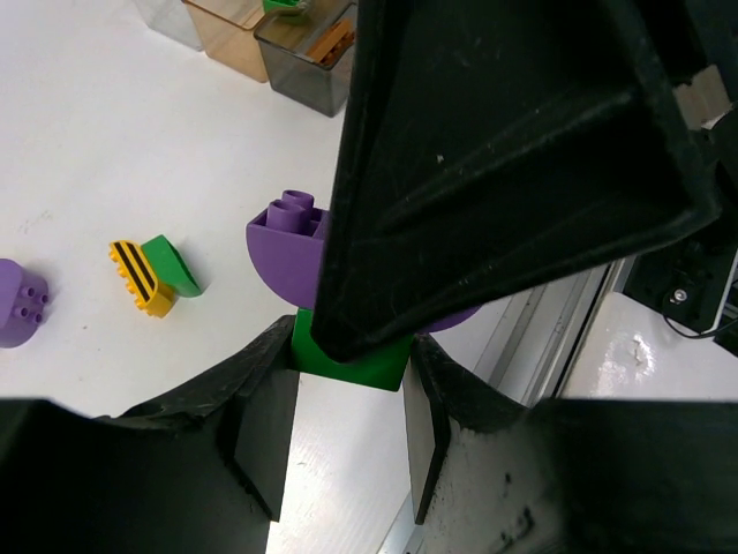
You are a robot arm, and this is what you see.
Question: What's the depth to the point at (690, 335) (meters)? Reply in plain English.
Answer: Approximately 0.35 meters.

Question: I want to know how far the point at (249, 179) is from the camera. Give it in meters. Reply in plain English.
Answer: Somewhere near 0.41 meters.

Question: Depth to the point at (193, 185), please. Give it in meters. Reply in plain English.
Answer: Roughly 0.41 meters from the viewpoint.

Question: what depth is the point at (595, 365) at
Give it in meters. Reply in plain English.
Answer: I'd say 0.35 meters.

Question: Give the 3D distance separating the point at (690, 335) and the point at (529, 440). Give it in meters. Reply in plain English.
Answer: 0.39 meters or so.

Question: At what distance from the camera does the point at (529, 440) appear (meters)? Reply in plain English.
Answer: It's roughly 0.04 meters from the lens.

